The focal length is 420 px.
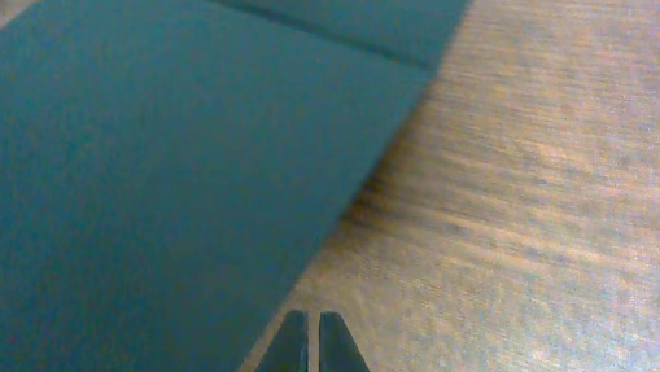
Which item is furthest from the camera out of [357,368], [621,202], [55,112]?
[55,112]

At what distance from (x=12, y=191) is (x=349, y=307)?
0.147 m

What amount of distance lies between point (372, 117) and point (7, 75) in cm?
16.8

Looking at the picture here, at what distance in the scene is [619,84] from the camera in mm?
138

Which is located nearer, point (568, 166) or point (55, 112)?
point (568, 166)

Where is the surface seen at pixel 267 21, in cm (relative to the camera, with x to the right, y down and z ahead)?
(-2.7, -7.2, 18.2)

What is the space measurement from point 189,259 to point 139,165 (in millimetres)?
46

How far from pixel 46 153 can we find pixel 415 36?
161mm

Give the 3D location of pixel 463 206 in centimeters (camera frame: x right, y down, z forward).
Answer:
(4.6, 0.7, 14.8)

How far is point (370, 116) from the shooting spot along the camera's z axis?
16.1 centimetres

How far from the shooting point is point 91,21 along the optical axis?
0.206 metres

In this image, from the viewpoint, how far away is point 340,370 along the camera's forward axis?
67 millimetres

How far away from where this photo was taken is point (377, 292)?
6.07 inches

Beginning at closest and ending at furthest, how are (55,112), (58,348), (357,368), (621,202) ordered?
(357,368) < (621,202) < (58,348) < (55,112)

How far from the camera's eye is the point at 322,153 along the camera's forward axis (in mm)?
163

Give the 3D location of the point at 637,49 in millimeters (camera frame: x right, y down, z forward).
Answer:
(99, -44, 137)

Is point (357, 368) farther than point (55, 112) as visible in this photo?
No

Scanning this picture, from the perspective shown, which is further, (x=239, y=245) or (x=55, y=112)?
(x=55, y=112)

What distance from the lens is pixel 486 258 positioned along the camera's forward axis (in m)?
0.144

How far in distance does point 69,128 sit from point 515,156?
0.596 ft

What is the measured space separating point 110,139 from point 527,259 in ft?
0.555

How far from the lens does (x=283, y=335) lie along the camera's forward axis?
0.079 meters

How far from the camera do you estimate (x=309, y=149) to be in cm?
16.5
